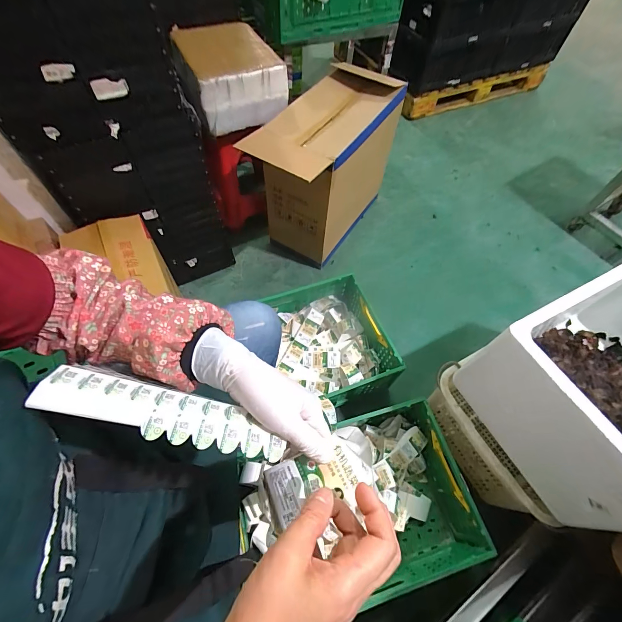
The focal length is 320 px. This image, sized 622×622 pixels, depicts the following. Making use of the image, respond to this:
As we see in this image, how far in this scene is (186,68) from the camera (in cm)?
103.9

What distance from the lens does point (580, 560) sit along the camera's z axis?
751 mm

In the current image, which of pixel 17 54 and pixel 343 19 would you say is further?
pixel 343 19

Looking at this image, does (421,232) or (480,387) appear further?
(421,232)

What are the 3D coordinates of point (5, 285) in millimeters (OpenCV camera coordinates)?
(-245, -20, 254)

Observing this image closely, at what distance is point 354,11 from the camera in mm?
1235

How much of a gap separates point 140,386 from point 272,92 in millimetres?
1160

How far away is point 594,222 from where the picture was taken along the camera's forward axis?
150.2 cm

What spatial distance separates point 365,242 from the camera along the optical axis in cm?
146.1

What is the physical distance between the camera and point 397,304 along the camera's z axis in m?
1.353

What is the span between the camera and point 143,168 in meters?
0.915

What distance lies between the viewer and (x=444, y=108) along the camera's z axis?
198.8cm

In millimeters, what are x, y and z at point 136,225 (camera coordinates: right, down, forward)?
(-542, -265, 987)

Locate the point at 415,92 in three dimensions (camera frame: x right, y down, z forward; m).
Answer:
(0.602, -1.260, 1.827)

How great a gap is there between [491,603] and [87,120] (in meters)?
1.522

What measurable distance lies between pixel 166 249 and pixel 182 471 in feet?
2.977

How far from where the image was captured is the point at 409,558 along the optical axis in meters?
0.907

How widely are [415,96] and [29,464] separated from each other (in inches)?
88.87

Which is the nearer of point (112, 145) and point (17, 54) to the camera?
point (17, 54)

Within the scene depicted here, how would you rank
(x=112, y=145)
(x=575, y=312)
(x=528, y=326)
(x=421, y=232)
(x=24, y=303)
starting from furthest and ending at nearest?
(x=421, y=232) > (x=575, y=312) > (x=112, y=145) > (x=528, y=326) > (x=24, y=303)

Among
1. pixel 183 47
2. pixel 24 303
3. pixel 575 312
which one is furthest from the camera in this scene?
pixel 183 47

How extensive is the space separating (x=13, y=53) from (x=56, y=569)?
90.6cm

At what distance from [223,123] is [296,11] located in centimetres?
74.8
